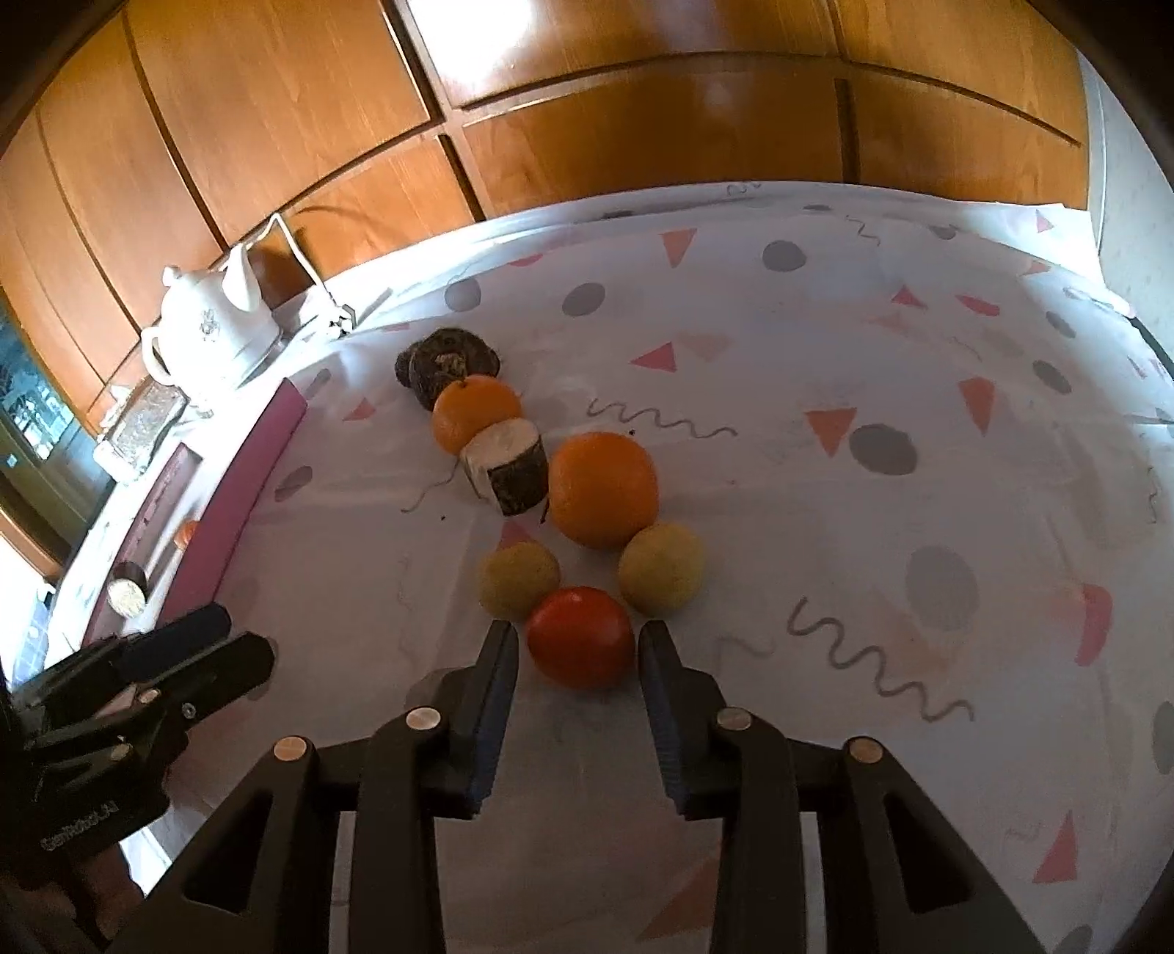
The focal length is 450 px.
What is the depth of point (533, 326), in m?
0.270
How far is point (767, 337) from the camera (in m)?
0.209
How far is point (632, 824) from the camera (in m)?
0.097
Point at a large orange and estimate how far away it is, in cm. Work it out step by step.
Location: (604, 490)
Edges: (604, 431), (604, 550)
Apparent size = 550 - 431 = 119 px
Real size: about 3.8 cm
Depth = focal length * real size / apparent size = 450 * 3.8 / 119 = 14.4 cm
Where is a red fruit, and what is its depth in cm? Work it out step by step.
Location: (581, 635)
Edges: (526, 645), (632, 632)
Apparent size = sqrt((632 - 526)^2 + (645 - 632)^2) = 107 px
Real size: about 2.9 cm
Depth = focal length * real size / apparent size = 450 * 2.9 / 107 = 12.2 cm
